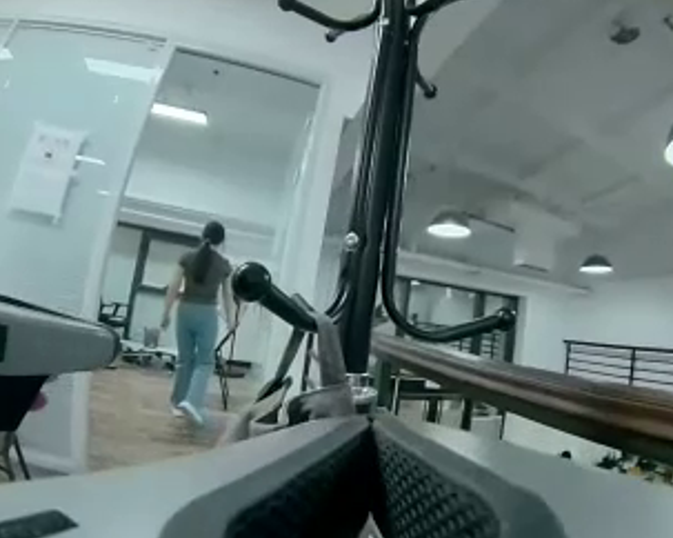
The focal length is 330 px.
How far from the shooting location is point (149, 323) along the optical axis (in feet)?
13.072

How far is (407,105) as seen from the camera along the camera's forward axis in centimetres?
31.4

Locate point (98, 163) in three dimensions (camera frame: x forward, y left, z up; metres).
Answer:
(1.498, 1.215, 0.518)

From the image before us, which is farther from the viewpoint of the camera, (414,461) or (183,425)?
(183,425)

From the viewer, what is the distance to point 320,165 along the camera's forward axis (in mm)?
1770

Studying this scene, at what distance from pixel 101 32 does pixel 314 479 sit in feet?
7.908

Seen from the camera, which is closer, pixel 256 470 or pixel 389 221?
pixel 256 470

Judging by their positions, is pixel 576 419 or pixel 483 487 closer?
pixel 483 487

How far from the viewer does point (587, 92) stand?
2336 mm

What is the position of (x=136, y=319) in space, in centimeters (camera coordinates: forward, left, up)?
(395.4, 251.3, -63.7)

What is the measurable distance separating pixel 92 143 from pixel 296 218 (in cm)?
114.8

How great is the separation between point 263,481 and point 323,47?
7.316 feet

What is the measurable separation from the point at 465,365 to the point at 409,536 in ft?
2.056

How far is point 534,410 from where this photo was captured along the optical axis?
0.446 meters

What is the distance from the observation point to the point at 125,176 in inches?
60.71

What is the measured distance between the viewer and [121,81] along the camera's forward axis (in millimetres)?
1536

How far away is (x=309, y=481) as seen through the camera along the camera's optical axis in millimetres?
80

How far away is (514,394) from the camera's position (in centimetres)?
49.2

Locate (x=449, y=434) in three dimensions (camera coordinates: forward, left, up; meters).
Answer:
(0.092, -0.033, -0.050)

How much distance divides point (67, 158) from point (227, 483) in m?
2.023

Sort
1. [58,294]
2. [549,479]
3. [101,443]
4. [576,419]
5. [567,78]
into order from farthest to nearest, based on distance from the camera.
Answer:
[567,78] → [101,443] → [58,294] → [576,419] → [549,479]

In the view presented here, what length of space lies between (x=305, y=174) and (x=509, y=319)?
62.79 inches

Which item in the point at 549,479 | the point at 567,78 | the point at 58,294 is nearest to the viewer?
the point at 549,479
